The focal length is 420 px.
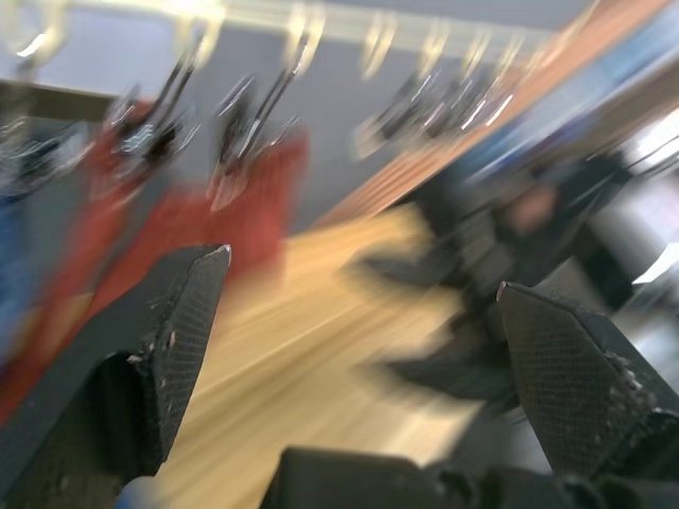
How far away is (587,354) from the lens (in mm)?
73

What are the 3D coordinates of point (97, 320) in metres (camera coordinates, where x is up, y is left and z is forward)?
(-0.010, 0.038, 0.065)

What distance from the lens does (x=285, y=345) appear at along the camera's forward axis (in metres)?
0.406

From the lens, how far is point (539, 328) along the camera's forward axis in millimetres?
89

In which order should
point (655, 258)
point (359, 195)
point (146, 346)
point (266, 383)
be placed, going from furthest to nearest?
point (359, 195) > point (266, 383) > point (655, 258) > point (146, 346)

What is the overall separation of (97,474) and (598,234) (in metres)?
0.209

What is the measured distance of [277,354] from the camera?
0.399 meters

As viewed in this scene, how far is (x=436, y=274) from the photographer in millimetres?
222

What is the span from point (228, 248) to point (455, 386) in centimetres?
13.0

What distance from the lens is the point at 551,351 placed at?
84mm

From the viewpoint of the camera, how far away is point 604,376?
6.9 centimetres

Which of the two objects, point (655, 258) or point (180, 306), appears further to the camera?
point (655, 258)

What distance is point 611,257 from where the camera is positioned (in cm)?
19.1

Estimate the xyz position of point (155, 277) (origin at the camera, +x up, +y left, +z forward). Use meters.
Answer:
(-0.004, 0.033, 0.075)

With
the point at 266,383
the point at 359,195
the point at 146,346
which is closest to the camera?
the point at 146,346

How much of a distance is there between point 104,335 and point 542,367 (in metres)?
0.082

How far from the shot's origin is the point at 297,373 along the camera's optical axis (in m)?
0.399

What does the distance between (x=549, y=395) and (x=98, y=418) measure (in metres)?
0.080

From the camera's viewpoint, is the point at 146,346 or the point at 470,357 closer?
the point at 146,346

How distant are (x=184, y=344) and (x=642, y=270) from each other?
7.81 inches

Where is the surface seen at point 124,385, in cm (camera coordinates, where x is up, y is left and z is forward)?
(-1.9, 3.1, 6.0)
